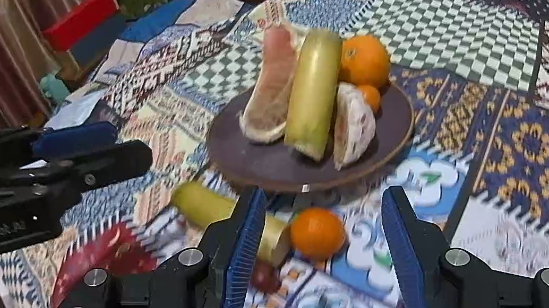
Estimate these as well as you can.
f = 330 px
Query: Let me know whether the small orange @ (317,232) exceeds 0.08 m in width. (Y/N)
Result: N
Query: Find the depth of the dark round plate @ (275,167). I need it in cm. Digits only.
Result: 27.6
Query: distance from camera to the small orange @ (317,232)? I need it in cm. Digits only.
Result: 20.2
